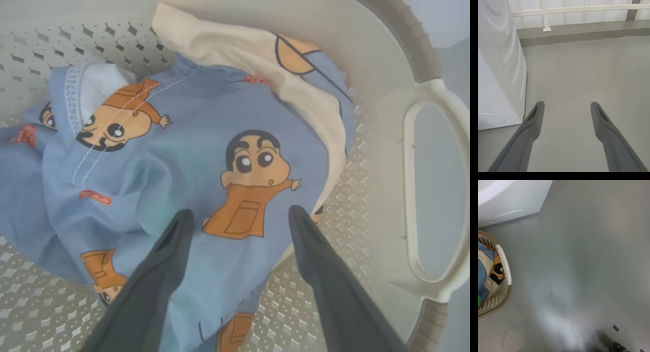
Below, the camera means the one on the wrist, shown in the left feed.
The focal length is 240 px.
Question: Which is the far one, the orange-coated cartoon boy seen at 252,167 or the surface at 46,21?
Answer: surface at 46,21

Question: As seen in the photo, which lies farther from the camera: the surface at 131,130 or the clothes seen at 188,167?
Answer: surface at 131,130

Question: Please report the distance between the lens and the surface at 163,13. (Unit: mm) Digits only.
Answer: 118

